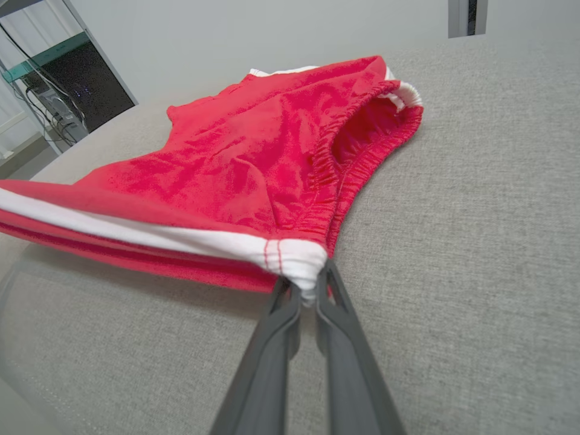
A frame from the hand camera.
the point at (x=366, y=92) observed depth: 0.183 m.
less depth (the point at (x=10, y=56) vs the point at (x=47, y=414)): The point at (x=47, y=414).
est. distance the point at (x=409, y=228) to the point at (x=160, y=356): 0.148 m.
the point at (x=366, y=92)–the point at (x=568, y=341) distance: 0.158 m.
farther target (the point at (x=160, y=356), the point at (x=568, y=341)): The point at (x=160, y=356).
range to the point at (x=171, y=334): 0.165 m.
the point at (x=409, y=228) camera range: 0.148 m.
